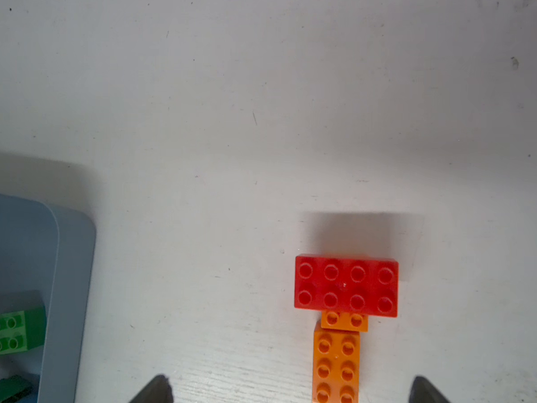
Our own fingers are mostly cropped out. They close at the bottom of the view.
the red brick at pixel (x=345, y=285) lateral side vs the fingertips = right
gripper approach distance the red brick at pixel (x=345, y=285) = 89 mm
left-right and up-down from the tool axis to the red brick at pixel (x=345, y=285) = right by 37 mm, down by 29 mm
